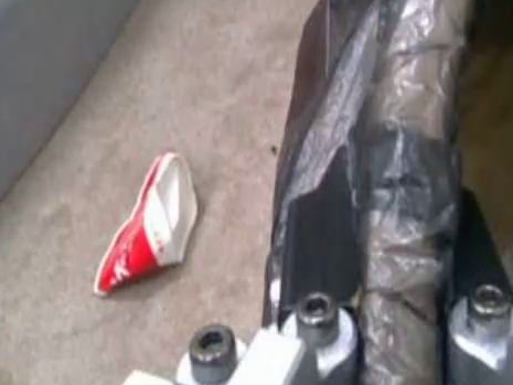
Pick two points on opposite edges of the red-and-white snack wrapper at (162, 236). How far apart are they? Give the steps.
Real span ≈ 7.0 cm
Endpoints: (128, 219), (184, 248)
Apparent span = √((184 - 128)² + (248 - 219)²) = 63 px
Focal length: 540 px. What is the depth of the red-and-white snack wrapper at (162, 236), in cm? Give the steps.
Depth = focal length · real span / apparent span = 540 · 7.0 / 63 = 60.0 cm
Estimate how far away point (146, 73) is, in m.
0.845
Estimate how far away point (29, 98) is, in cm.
70.3
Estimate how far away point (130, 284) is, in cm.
63.1
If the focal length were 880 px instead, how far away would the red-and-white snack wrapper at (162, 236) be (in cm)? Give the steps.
Depth = focal length · real span / apparent span = 880 · 7.0 / 63 = 97.8 cm
